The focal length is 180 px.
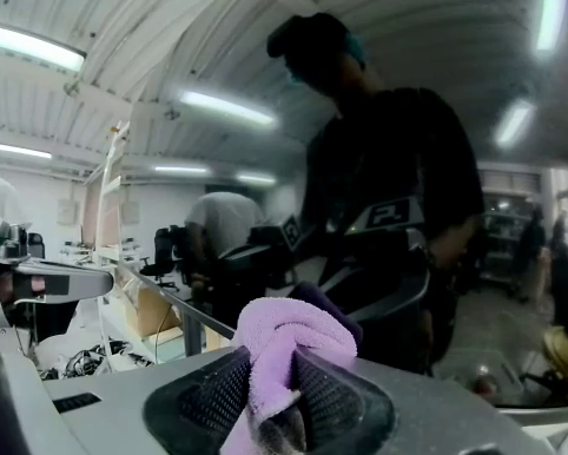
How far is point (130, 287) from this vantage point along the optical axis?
67.3 centimetres

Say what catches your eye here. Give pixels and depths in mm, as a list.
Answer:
- cloth (286,334): 92 mm

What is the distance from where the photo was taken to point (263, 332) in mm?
91

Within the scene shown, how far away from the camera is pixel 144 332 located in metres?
0.64

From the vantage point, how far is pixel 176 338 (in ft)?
2.27

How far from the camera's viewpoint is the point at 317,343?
0.305 ft
